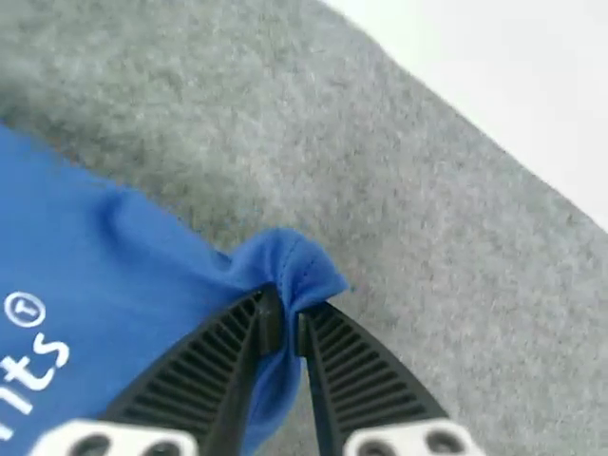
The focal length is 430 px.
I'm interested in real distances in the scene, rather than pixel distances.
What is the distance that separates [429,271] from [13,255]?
0.203 meters

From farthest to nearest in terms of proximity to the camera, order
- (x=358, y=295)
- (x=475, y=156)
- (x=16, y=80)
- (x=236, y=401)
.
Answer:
(x=475, y=156) → (x=358, y=295) → (x=16, y=80) → (x=236, y=401)

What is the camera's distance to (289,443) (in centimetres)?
20.2

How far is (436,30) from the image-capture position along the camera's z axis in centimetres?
25.4

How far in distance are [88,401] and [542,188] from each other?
1.009 ft

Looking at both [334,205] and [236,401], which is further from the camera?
[334,205]

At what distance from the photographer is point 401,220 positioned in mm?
249

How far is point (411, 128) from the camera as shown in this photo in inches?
10.35

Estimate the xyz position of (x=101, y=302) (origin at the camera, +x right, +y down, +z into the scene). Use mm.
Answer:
(-71, 25, 144)

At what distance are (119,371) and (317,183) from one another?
129mm

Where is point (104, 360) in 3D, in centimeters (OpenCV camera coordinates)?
(-7.0, 4.4, 14.4)

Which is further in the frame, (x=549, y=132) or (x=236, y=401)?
(x=549, y=132)

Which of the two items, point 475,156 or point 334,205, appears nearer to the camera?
point 334,205

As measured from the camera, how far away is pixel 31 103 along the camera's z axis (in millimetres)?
172

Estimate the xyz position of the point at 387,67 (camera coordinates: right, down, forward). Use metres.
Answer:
(0.045, -0.098, 0.261)

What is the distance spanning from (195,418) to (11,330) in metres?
0.096

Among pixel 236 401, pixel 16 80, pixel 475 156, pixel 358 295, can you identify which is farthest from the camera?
pixel 475 156

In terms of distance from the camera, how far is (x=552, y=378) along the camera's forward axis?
288mm

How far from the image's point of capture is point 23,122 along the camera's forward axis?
17.0 centimetres

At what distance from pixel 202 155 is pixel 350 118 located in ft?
0.290

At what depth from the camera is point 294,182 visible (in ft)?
0.724

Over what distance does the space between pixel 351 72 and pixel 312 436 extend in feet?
0.644

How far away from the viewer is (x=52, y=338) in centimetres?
14.2
